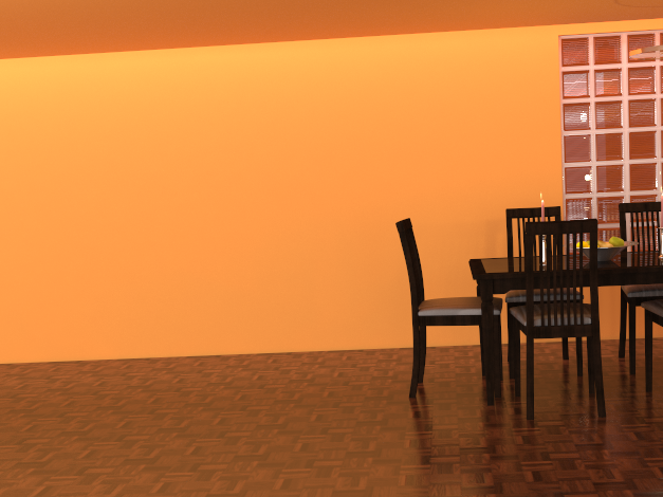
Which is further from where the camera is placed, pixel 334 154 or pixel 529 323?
pixel 334 154

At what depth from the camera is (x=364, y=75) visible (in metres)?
5.32

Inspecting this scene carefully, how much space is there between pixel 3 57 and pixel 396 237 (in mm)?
2295

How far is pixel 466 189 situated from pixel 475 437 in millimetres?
2070

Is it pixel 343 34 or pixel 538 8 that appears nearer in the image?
pixel 538 8

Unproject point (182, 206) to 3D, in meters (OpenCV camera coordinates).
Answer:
(-0.86, -0.24, 5.51)

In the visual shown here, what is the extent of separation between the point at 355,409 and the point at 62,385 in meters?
1.76

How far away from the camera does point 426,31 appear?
4.78 meters

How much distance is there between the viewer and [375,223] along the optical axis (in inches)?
212

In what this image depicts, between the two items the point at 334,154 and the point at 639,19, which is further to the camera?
the point at 334,154

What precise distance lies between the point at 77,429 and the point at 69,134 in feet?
6.94

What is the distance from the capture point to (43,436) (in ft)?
13.0

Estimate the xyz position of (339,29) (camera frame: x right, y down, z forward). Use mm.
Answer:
(44, -1054, 4583)

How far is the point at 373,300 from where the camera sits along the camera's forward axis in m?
5.42

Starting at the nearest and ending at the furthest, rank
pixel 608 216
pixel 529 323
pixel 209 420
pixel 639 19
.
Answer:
pixel 529 323 → pixel 209 420 → pixel 639 19 → pixel 608 216

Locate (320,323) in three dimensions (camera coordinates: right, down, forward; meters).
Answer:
(-0.06, 0.44, 5.47)

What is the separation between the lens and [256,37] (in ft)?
15.6

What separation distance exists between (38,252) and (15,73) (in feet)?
3.38

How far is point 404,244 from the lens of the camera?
418 centimetres

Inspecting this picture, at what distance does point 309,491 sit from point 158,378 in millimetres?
2139

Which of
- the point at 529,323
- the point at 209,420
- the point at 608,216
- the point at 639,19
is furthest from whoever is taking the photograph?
the point at 608,216

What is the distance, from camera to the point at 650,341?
13.2 ft

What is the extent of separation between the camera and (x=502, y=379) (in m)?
4.44
